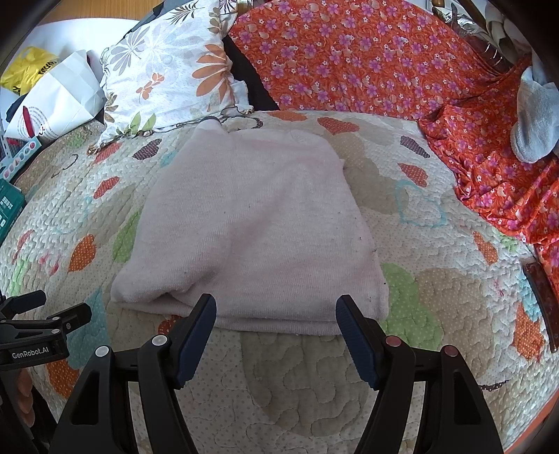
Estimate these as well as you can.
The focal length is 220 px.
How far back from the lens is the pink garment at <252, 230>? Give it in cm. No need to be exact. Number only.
17
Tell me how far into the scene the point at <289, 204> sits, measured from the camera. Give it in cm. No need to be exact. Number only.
19
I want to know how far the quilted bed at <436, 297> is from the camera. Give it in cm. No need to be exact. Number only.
17
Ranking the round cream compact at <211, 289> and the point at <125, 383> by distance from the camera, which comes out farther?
Not in this picture
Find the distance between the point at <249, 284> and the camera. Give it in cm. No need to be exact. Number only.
15
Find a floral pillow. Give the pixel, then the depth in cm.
<167, 77>, 35 centimetres
